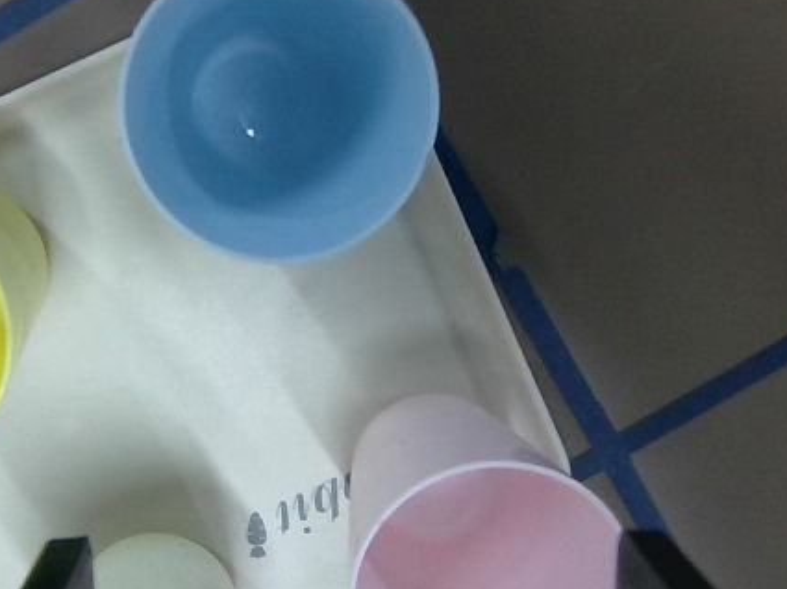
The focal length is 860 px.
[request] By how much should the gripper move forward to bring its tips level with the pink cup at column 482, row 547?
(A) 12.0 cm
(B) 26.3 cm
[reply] A
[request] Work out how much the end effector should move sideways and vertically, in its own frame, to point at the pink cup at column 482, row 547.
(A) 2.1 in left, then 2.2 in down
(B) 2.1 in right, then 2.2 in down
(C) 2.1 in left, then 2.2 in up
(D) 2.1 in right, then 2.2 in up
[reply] B
